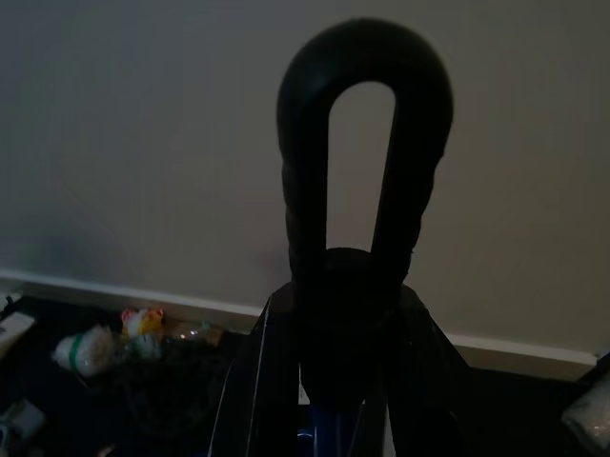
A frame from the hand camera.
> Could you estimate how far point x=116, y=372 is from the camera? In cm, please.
77.9 cm, roughly.
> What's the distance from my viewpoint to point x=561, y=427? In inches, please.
Looks like 25.8 in.
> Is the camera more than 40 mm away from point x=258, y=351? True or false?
True.
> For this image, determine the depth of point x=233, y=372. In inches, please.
2.8 in.
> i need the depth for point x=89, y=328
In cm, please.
Point x=89, y=328 sits about 87.2 cm away.
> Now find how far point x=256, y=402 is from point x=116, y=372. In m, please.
I'd say 0.850 m.
